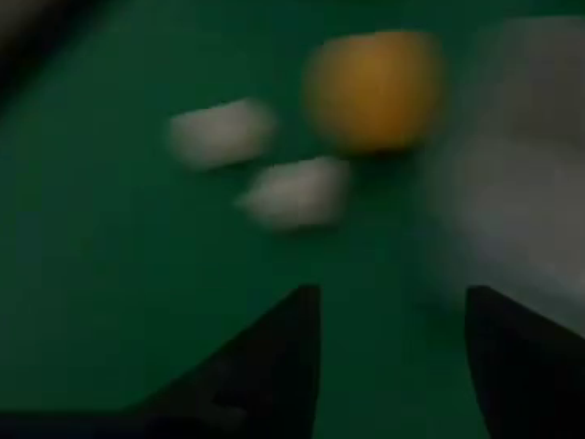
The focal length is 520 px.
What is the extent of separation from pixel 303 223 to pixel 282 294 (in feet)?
0.14

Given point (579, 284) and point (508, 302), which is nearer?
point (508, 302)

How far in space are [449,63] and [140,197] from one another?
0.759 feet

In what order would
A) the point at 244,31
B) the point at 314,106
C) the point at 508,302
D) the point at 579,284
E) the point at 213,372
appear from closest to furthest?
the point at 213,372 < the point at 508,302 < the point at 579,284 < the point at 314,106 < the point at 244,31

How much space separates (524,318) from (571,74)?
0.23m

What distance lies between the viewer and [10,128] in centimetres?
35.6

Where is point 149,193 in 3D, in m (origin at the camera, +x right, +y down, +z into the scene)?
(-0.084, -0.016, 0.321)

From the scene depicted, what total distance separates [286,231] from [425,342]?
99mm

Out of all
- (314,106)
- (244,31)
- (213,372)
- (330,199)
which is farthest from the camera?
(244,31)

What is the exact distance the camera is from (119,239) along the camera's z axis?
0.30 m

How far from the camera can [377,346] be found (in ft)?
0.84

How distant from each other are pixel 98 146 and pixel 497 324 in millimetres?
309

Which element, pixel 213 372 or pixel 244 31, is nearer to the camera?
pixel 213 372

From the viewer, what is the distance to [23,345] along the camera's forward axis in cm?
27.3

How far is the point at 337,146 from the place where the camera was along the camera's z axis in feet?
1.08

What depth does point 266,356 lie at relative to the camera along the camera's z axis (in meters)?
0.07

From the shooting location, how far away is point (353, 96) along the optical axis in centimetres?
28.1

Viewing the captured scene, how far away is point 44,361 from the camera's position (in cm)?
26.8

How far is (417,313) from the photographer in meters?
0.27

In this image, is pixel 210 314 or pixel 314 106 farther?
pixel 314 106

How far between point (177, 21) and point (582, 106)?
0.30 meters

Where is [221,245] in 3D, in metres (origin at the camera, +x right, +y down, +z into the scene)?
(-0.038, 0.015, 0.297)

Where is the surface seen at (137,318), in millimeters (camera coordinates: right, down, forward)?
(-79, 51, 277)
